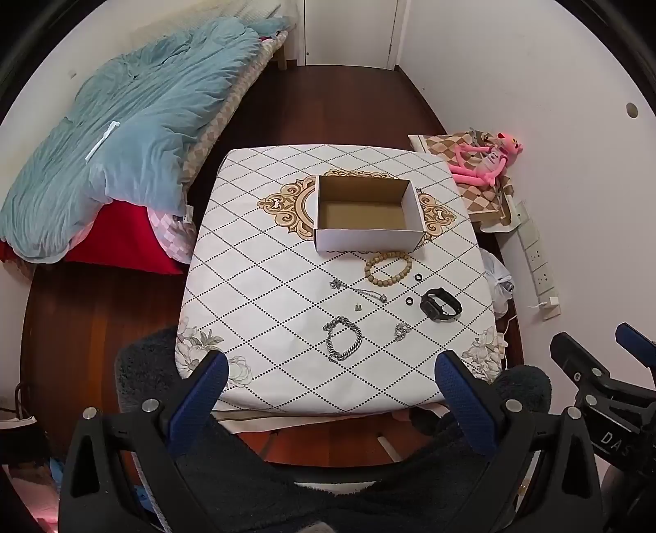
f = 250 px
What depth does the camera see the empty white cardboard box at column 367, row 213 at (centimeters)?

I'd say 48.0 cm.

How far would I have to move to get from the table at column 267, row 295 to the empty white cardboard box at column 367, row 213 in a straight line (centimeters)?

It comes to 24.7 cm.

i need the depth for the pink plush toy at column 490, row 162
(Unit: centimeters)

The depth is 75.4 cm.

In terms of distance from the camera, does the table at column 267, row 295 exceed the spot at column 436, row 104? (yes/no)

no

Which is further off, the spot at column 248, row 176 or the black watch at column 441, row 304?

the spot at column 248, row 176

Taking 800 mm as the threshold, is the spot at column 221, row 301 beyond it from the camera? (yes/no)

no

